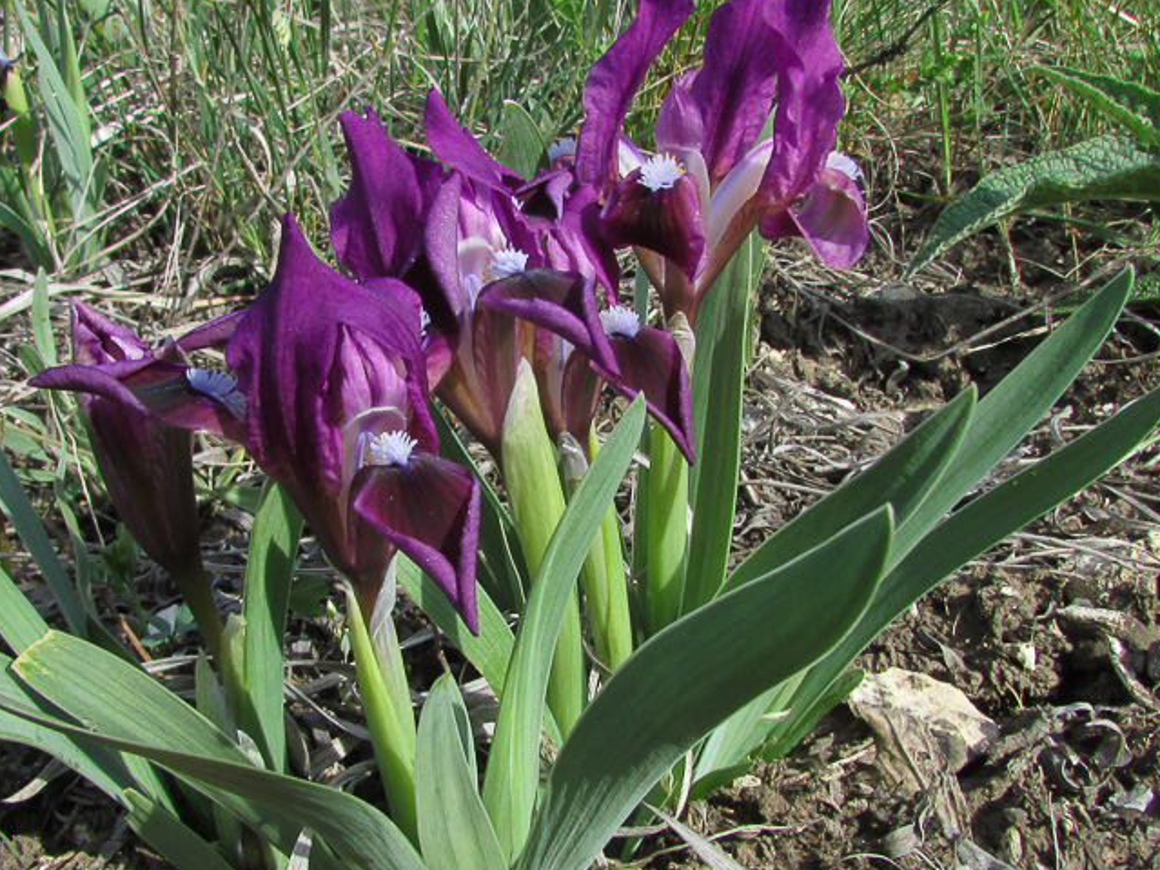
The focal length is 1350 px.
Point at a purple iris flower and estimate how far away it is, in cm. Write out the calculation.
Location: (351, 424)
Edge pixels: (282, 224), (474, 631)
Span in pixels = √((474 − 282)² + (631 − 224)²) = 450 px
Real span ≈ 6.0 cm
Distance = focal length × real span ÷ span in pixels = 1350 × 6.0 ÷ 450 = 18.0 cm
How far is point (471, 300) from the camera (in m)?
0.20
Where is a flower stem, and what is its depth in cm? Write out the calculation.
Location: (540, 527)
Edge pixels: (521, 364), (565, 738)
Span in pixels = √((565 − 521)² + (738 − 364)²) = 377 px
Real span ≈ 6.0 cm
Distance = focal length × real span ÷ span in pixels = 1350 × 6.0 ÷ 377 = 21.5 cm
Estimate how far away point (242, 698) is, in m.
0.23
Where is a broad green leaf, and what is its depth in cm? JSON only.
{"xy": [260, 801], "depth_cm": 19.3}
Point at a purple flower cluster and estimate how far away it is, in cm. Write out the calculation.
Location: (485, 291)
Edge pixels: (122, 516), (834, 80)
Span in pixels = √((834 − 122)² + (516 − 80)²) = 835 px
Real span ≈ 12.6 cm
Distance = focal length × real span ÷ span in pixels = 1350 × 12.6 ÷ 835 = 20.4 cm
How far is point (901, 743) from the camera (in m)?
0.27
